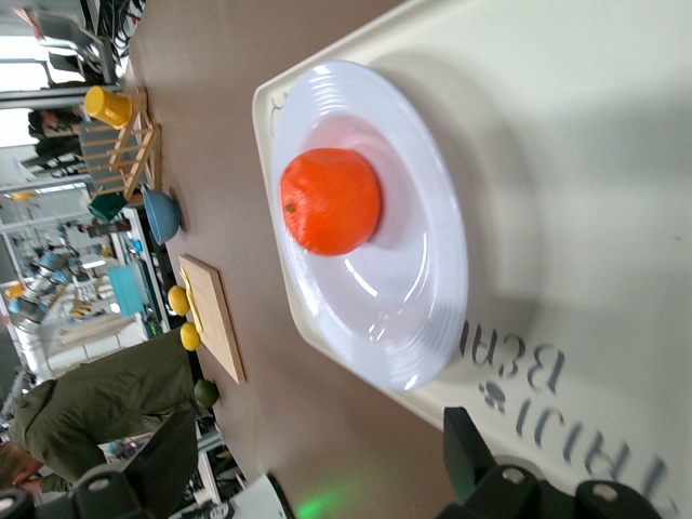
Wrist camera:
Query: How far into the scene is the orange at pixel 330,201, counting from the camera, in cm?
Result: 27.1 cm
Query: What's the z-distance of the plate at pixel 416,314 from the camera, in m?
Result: 0.297 m
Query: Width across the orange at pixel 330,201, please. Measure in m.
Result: 0.069 m
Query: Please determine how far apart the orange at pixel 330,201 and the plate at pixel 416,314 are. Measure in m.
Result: 0.100 m
